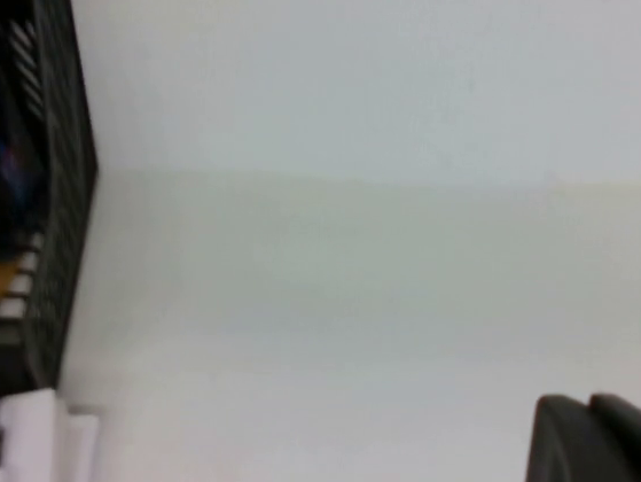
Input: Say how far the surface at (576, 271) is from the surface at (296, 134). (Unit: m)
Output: 0.283 meters
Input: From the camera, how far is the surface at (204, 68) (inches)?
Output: 22.9 inches
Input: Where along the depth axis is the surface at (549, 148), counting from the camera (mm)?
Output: 678 millimeters
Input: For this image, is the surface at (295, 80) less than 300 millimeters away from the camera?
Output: no
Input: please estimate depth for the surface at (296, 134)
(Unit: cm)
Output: 64.3 centimeters
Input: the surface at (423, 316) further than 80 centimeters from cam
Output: no
